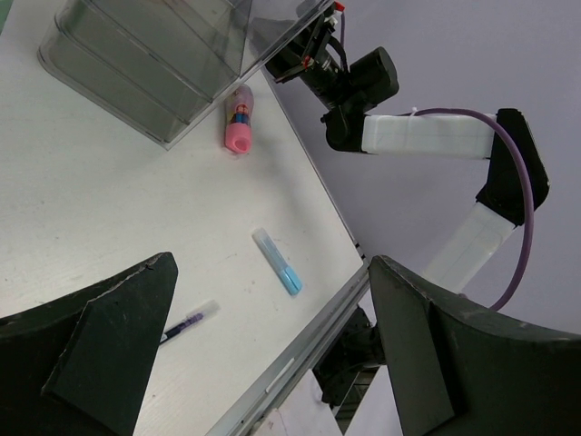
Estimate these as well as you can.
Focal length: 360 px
1. What depth does the camera see the desk @ <91, 209> at (centimetres)?
38.3 cm
2. Tell me how far into the scene the point at <459, 183> sits, measured from the camera. [centimetres]
71.7 cm
3. Looking at this photo, would you say the point at <441, 381> is nearer to the camera than the point at <35, 56>? (Y/N)
Y
4. What's the z-distance of the point at <488, 54> from the camera (centimetres)?
63.2 cm
5. Straight-line distance, the point at <399, 364> to the desk @ <91, 209> (centimetres)?
37.0 cm
6. which is nearer, the point at <147, 410> or the point at <486, 197>
the point at <147, 410>
7. how far away is the point at <399, 364> from the camera in this shot
[centimetres]
11.1 cm
8. How much is the distance from the point at <441, 381> to the point at <486, 197> (centimetres)?
41.8 cm
